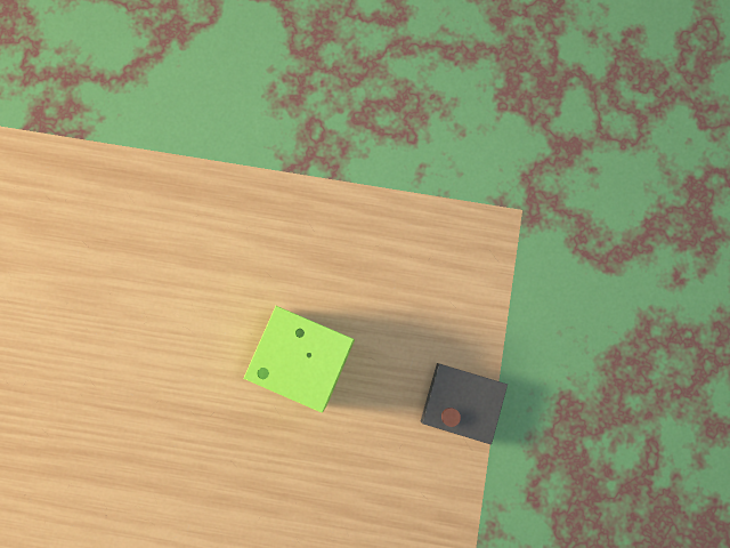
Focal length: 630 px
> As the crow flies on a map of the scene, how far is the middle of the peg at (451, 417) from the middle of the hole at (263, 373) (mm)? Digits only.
168
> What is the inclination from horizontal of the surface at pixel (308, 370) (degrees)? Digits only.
0
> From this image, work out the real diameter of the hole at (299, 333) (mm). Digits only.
8
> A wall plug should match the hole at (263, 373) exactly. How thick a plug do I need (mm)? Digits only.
10
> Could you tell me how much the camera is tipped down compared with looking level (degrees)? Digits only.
83
